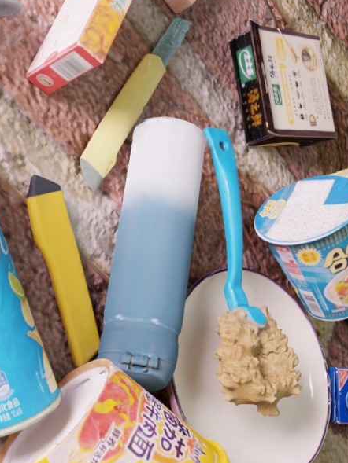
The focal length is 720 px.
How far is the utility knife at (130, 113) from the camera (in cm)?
63.7
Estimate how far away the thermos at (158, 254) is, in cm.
58.5
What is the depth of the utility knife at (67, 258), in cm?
56.0
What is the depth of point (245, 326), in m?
0.59
